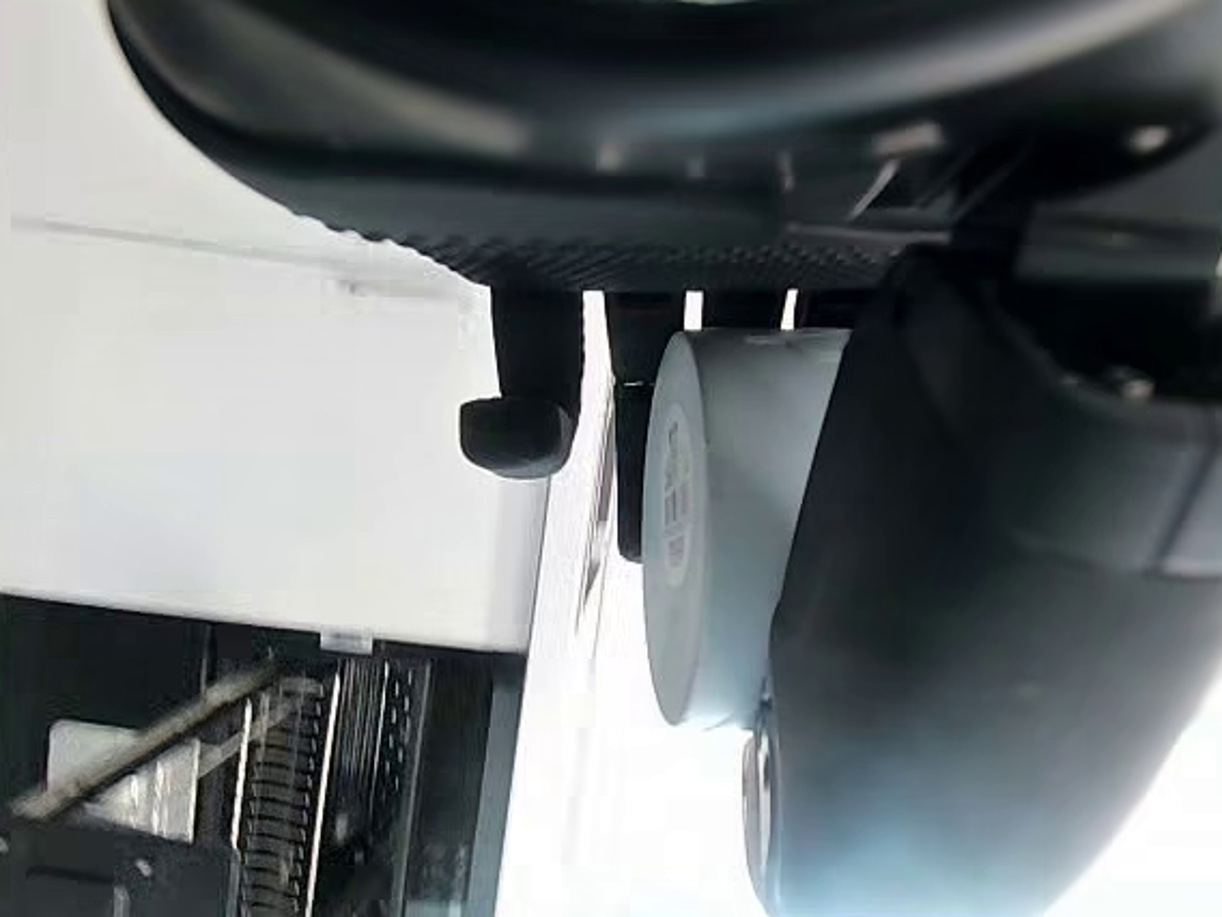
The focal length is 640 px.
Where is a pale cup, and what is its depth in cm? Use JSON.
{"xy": [717, 549], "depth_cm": 7.9}
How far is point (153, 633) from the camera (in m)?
0.691
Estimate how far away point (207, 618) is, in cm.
69.4
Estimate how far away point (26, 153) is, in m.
0.675
